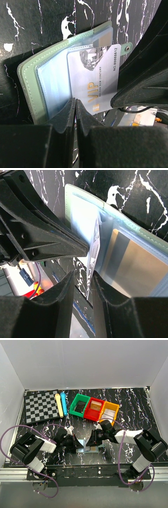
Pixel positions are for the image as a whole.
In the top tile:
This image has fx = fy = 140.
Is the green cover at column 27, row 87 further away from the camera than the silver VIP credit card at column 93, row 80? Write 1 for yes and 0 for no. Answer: 0
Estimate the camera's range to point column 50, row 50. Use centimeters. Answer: about 10.5 cm
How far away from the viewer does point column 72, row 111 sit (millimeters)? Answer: about 104 mm
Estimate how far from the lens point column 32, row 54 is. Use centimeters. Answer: about 9.7 cm
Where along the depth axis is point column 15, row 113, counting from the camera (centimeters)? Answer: about 9.6 cm
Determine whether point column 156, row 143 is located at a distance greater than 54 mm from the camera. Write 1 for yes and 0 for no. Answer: 0
